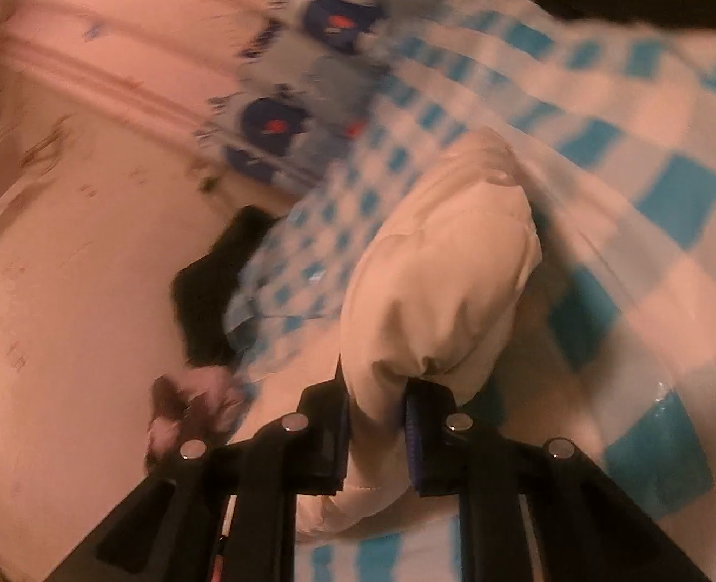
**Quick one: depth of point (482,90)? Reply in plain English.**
Judging by eye, point (482,90) is 16.9 inches from the camera.

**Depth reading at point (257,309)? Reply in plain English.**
The camera sees point (257,309) at a depth of 37.2 inches.

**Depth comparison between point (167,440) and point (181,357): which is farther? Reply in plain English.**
Looking at point (167,440) and point (181,357), the one further back is point (181,357).

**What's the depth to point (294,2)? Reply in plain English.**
Point (294,2) has a depth from the camera of 25.8 inches.

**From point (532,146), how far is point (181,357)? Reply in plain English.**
In the real scene, point (532,146) and point (181,357) are separated by 46.8 inches, point to point.

